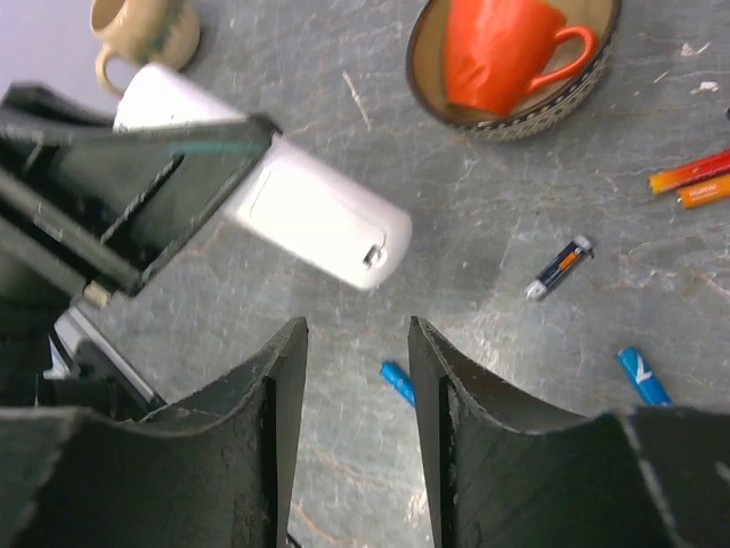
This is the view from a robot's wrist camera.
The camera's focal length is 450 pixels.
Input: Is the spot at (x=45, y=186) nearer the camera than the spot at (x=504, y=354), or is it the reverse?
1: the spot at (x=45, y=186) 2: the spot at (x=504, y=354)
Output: 1
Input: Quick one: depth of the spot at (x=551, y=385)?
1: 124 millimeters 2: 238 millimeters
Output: 2
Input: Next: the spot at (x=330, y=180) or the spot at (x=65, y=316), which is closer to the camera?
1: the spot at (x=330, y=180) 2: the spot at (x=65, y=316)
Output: 1
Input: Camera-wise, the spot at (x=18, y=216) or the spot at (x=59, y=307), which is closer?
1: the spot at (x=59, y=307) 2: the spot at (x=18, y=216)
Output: 2
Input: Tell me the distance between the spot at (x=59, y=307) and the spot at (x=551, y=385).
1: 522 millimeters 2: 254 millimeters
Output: 2
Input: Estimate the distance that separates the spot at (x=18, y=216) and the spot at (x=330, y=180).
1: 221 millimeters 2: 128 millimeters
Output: 2
